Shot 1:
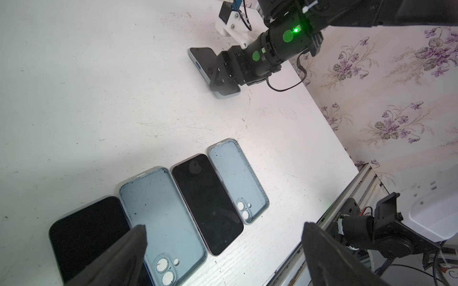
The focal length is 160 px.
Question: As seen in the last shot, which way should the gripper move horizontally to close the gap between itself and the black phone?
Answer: Left.

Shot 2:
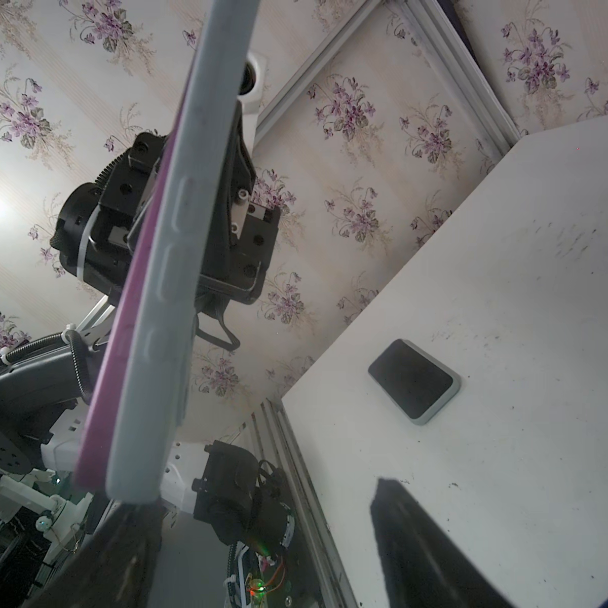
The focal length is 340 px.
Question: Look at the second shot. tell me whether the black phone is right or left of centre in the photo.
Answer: Right.

